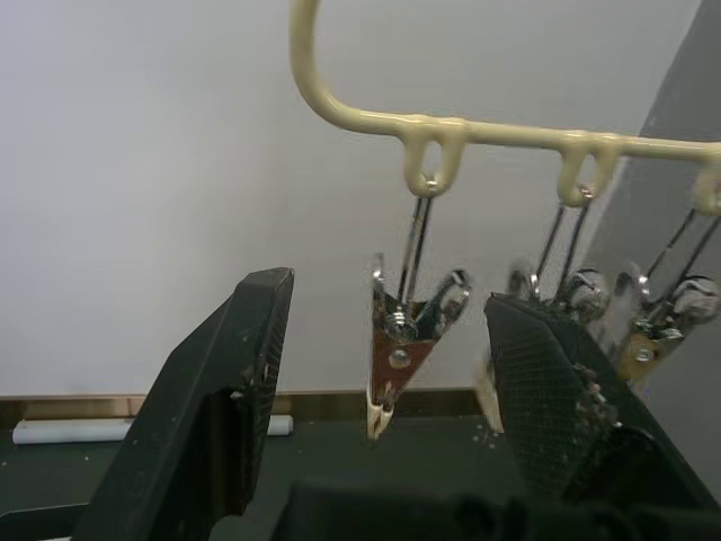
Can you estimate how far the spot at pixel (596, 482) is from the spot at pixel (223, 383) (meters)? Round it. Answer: roughly 0.06 m
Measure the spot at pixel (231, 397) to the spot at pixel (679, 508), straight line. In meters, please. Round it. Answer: roughly 0.07 m
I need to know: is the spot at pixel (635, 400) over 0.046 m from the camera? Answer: yep
